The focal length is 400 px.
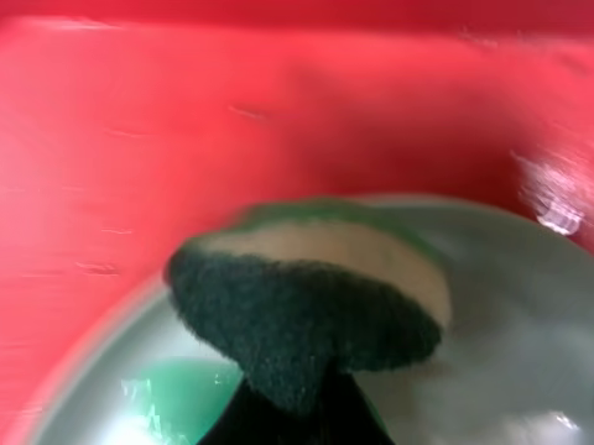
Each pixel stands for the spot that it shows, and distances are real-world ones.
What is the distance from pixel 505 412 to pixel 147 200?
115 mm

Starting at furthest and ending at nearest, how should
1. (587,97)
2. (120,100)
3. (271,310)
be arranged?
(587,97) > (120,100) > (271,310)

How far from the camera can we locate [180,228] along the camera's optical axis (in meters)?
0.10

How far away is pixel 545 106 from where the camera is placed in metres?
0.12

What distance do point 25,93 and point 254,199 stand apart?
0.06 metres

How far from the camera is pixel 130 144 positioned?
99mm

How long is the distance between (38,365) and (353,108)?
0.10 metres

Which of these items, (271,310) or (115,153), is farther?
(115,153)

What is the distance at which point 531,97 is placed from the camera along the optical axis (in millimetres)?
119

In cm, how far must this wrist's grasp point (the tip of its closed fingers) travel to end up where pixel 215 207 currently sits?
4.4

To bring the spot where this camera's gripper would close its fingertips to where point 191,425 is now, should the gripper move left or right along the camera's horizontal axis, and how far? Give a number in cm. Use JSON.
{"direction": "left", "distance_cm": 2.6}

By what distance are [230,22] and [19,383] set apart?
10.3cm

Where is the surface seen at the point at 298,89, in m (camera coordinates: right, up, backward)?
(0.001, 0.035, -0.106)

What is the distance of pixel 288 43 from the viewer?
0.10 metres

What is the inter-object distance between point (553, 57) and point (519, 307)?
0.08 meters

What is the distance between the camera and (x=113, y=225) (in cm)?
9.9

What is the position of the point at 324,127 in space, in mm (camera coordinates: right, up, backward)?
(7, 25, -108)

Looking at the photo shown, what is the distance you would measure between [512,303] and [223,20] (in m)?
0.11

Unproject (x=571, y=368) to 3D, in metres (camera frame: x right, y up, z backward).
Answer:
(0.079, -0.042, -0.113)

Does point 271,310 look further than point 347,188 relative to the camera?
No

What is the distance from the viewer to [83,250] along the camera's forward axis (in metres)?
0.10

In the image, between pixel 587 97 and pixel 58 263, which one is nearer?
pixel 58 263

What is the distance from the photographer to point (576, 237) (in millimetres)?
125

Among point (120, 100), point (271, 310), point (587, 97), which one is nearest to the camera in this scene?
point (271, 310)

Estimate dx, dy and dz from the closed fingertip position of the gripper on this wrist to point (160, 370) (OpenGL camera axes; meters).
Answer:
(-0.034, -0.002, -0.003)

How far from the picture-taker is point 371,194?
11.1 cm

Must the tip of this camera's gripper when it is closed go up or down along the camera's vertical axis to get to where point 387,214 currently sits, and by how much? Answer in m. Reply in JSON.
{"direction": "up", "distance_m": 0.036}
